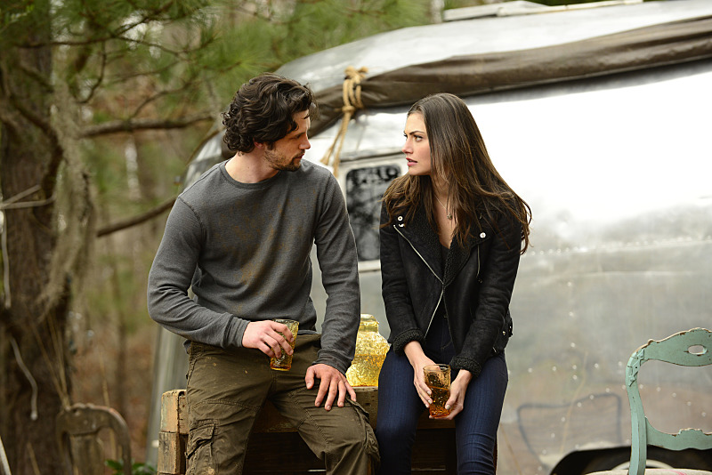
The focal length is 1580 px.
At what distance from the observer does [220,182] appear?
5.66 m

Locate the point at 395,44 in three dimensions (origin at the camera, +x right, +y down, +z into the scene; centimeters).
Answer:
(23, -112, 917)

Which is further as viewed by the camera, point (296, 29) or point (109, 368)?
point (109, 368)

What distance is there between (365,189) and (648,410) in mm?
2076

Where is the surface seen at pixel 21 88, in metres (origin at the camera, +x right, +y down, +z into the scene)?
(-2.48, -1.11, 11.73)

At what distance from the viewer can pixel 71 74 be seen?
11.1 metres

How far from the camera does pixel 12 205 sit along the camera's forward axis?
36.6ft

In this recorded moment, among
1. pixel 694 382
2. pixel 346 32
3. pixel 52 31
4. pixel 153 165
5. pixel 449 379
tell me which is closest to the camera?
pixel 449 379

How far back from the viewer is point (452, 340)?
5.76 m

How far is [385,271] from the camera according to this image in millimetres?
6074

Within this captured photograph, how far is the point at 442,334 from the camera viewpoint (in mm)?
5863

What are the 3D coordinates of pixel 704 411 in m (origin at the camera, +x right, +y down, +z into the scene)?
(1.59, 0.79, 7.21)

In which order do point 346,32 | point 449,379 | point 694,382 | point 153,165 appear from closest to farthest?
point 449,379
point 694,382
point 346,32
point 153,165

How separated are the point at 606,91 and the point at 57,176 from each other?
5175 millimetres

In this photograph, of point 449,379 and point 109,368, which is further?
point 109,368

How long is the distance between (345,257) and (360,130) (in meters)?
2.99

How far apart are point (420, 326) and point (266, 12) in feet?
23.3

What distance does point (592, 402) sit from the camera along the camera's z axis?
747 centimetres

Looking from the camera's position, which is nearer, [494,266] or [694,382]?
[494,266]

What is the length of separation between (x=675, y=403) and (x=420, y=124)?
218 centimetres

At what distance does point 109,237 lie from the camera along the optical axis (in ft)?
100

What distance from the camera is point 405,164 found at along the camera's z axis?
8.42 meters

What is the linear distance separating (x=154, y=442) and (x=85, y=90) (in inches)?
121
